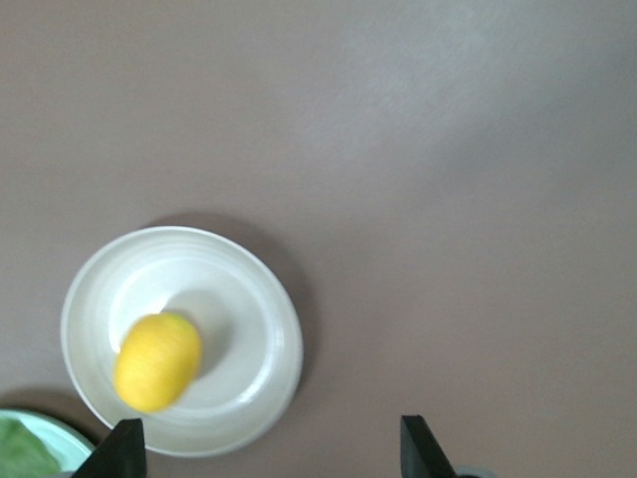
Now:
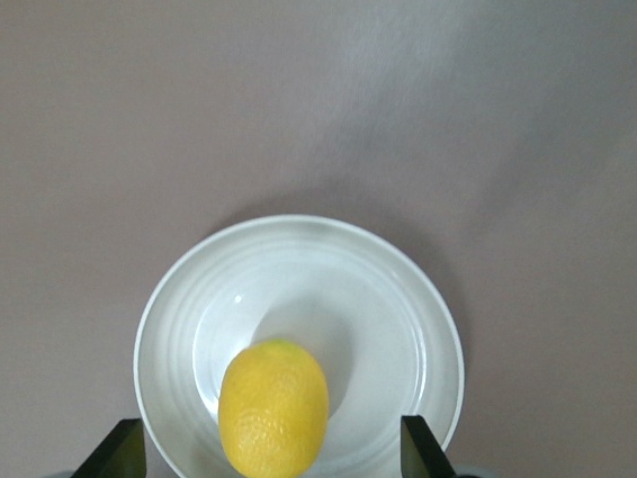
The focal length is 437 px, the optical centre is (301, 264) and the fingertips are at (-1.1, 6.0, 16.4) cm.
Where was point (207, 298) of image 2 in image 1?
[140, 266]
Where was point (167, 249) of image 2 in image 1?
[121, 220]
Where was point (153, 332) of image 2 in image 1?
[91, 278]
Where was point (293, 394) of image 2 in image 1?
[171, 354]
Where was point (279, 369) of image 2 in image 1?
[167, 335]
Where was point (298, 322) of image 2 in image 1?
[198, 305]
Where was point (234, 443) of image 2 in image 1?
[121, 375]
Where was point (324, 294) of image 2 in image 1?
[222, 291]
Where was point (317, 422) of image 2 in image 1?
[183, 379]
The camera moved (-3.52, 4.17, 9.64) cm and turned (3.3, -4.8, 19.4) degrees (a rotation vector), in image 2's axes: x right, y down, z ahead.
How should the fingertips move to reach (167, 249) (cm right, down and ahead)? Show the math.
In image 1: (121, 220)
Lens distortion: small
Corrected for the turn = (121, 220) rotated by (-3.3, 4.8, -19.4) degrees = (162, 300)
Shift in y = 300 - 249 = 51 px
Pixels from centre = 300 - 264 = 36 px
Depth = (focal length · move down - pixels from centre · move ahead) / shift = (437 · 4.17 - 36 · 9.64) / 51 = (1822.29 - 347.04) / 51 = 1475.25 / 51 = 28.9 cm
Right of the camera = (x - centre x) · depth / focal length = (167 - 301) · 28.9 / 437 = -8.9 cm
Down from the camera = (y - centre y) · depth / focal length = (249 - 264) · 28.9 / 437 = -1.0 cm
From the fingertips = (right, down, depth) - fingertips = (-8.9, -1.0, 28.9) - (-1.1, 6.0, 16.4) = (-7.8, -7.0, 12.5) cm
Between the fingers? no
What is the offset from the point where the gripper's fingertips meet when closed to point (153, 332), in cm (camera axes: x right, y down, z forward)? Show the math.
In image 1: (91, 278)
Lens distortion: small
Corrected for the turn = (91, 278) rotated by (-3.3, 4.8, -19.4) degrees = (152, 363)
Shift in y = 363 - 332 = 31 px
Pixels from centre = 363 - 264 = 99 px
Depth = (focal length · move down - pixels from centre · move ahead) / shift = (437 · 4.17 - 99 · 9.64) / 31 = (1822.29 - 954.36) / 31 = 867.93 / 31 = 28.0 cm
Right of the camera = (x - centre x) · depth / focal length = (153 - 301) · 28.0 / 437 = -9.5 cm
Down from the camera = (y - centre y) · depth / focal length = (332 - 264) · 28.0 / 437 = 4.4 cm
From the fingertips = (right, down, depth) - fingertips = (-9.5, 4.4, 28.0) - (-1.1, 6.0, 16.4) = (-8.4, -1.6, 11.6) cm
Between the fingers? no
